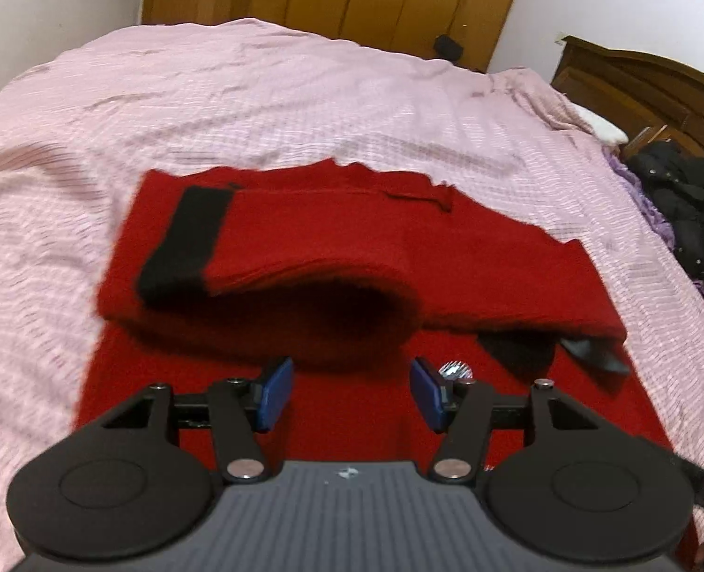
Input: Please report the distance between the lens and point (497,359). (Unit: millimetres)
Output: Around 225 millimetres.
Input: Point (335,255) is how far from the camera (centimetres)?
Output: That's 17.0 centimetres.
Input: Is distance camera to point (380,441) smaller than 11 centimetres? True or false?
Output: false
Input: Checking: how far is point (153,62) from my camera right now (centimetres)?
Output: It's roughly 52.8 centimetres from the lens.
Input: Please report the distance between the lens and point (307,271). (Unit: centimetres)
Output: I'd say 16.4 centimetres.
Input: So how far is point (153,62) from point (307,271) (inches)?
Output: The distance is about 27.5 inches.
